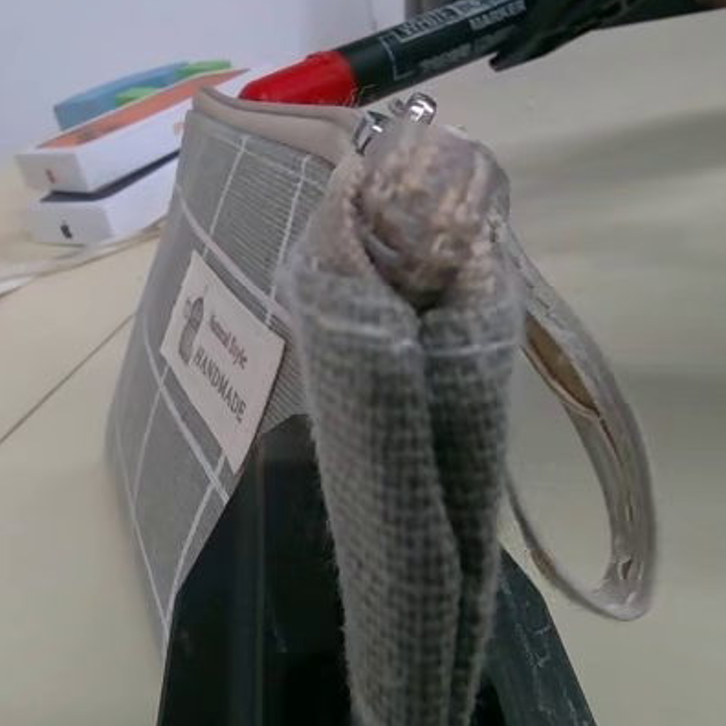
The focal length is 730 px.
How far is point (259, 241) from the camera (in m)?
0.130
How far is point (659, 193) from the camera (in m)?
0.315
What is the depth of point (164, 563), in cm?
16.3
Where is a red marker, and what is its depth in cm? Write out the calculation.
Location: (451, 35)
Endpoints: (383, 32), (404, 89)
Size in pixels = sqrt((404 - 383)**2 + (89 - 32)**2) = 61 px
Physical size ~ 1.7 cm
Distance from the camera = focal length * physical size / size in pixels = 730 * 1.7 / 61 = 20.3 cm
